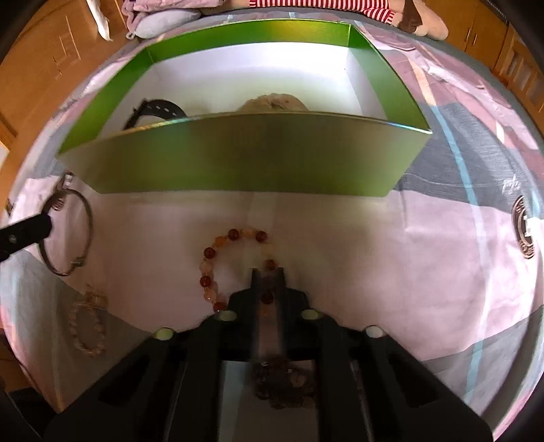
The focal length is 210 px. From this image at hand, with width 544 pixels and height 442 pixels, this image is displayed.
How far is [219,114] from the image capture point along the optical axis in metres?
0.085

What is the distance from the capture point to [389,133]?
0.083 m

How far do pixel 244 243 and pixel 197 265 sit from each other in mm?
36

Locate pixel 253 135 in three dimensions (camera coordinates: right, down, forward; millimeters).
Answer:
(-8, -43, 97)

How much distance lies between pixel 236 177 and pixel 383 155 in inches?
3.64

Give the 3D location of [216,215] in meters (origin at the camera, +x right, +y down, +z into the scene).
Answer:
(-0.037, -0.005, 0.147)

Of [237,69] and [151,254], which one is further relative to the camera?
[237,69]

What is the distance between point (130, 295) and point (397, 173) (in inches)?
8.14

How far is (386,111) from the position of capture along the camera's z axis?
124 millimetres

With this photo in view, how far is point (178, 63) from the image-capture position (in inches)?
8.30

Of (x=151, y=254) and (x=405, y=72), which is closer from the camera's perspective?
(x=151, y=254)

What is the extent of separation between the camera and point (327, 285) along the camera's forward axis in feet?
0.404

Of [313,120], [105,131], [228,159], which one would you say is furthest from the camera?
[105,131]

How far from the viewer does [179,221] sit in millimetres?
148

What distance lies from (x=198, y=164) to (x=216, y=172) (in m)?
0.014

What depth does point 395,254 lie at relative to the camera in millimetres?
126

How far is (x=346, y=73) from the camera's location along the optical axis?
209 millimetres
